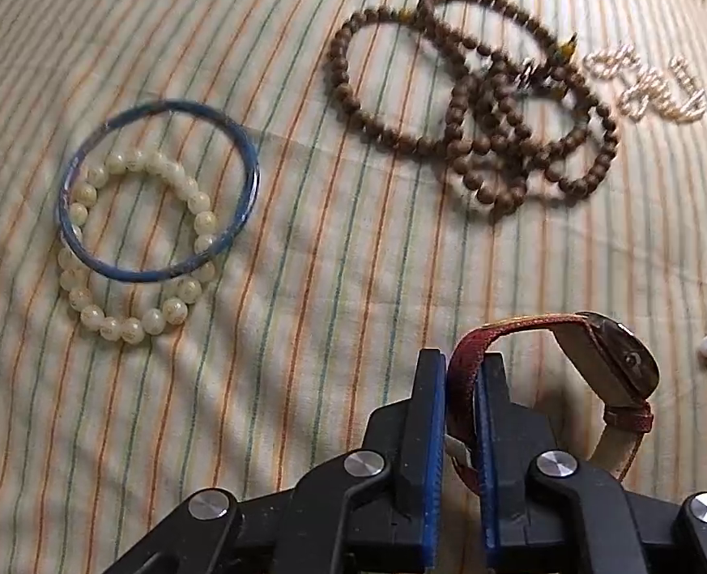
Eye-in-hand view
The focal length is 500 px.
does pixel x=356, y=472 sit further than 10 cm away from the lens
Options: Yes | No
No
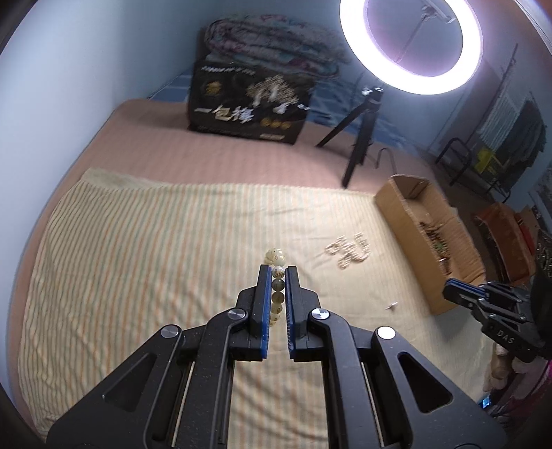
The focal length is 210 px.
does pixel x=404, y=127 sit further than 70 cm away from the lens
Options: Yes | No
Yes
